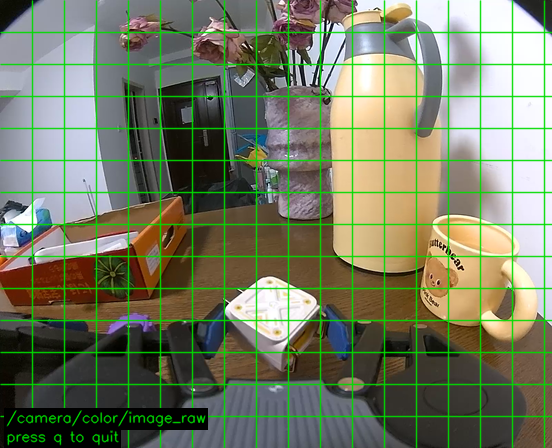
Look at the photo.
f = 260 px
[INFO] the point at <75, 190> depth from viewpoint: 2211 mm
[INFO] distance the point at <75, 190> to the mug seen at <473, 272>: 3265 mm
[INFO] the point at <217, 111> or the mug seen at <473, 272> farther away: The point at <217, 111>
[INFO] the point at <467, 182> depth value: 316 mm
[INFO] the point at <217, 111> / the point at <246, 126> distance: 1847 mm
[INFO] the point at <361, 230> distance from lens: 276 mm
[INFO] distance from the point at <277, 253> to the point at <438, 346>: 289 mm
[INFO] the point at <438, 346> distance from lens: 73 mm
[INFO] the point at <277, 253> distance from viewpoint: 355 mm
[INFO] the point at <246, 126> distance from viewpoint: 2691 mm
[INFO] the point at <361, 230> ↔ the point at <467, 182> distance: 232 mm
